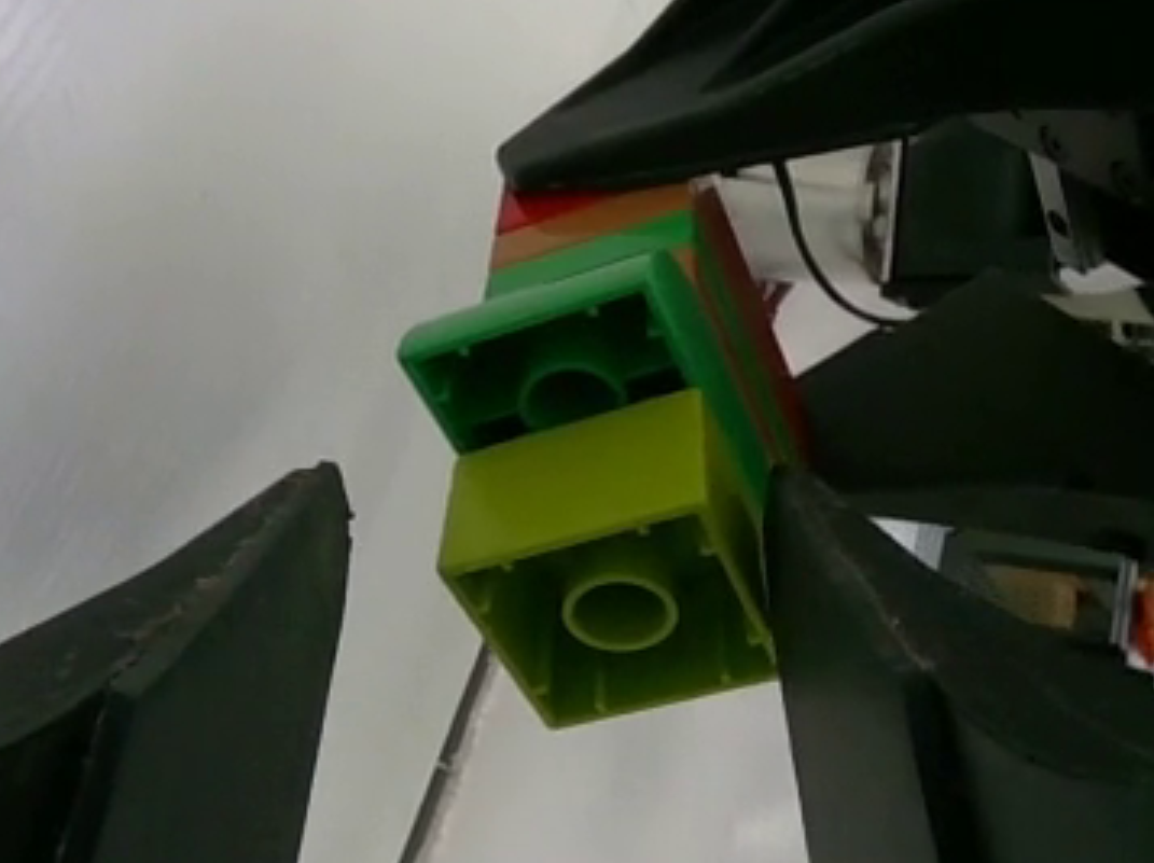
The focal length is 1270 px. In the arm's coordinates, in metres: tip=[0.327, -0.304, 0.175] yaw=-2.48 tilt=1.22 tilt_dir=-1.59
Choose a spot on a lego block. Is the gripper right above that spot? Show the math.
Lego block: at (599, 557)
Spot straight below the gripper: (549, 498)
Offset right in the picture ≈ -0.001 m
Offset up in the picture ≈ -0.006 m
Picture right, in the arm's axes = (cos(yaw), sin(yaw)) = (cos(-2.48), sin(-2.48)) = (-0.789, -0.614)
Picture up, in the arm's axes = (-sin(yaw), cos(yaw)) = (0.614, -0.789)
Move = offset right × picture right + offset up × picture up = -0.001 × (-0.789, -0.614) + (-0.006) × (0.614, -0.789) = (-0.003, 0.005) m
New position = tip + move = (0.327, -0.304) + (-0.003, 0.005) = (0.324, -0.299) m
Distance to move = √((-0.003)² + 0.005²) = 0.006 m
Lined up (within 0.02 m)? 0.006 < 0.02, so yes
